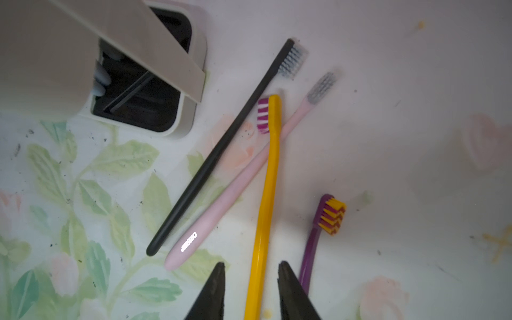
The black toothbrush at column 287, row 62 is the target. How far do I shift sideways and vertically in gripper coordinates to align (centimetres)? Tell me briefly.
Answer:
Go 2.5 centimetres to the right and 9.3 centimetres up.
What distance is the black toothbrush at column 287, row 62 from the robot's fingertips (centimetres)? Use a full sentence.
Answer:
The black toothbrush at column 287, row 62 sits 13.2 centimetres from the gripper's fingertips.
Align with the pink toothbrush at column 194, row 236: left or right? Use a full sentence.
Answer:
With respect to the fingers, the pink toothbrush at column 194, row 236 is located on the left.
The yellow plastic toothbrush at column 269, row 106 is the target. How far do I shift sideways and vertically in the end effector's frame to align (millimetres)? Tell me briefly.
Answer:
It's 12 millimetres to the right and 67 millimetres up.
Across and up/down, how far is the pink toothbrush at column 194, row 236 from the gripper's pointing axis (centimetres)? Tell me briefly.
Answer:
Go 4.8 centimetres to the left and 2.6 centimetres down.
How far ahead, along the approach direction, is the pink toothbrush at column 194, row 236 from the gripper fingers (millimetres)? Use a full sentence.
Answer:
The approach depth from the fingertips to the pink toothbrush at column 194, row 236 is about 46 millimetres.
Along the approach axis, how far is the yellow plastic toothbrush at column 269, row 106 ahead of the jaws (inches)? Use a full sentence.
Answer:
Measured along the approach axis, the fingertips are short of the yellow plastic toothbrush at column 269, row 106 by 2.8 inches.
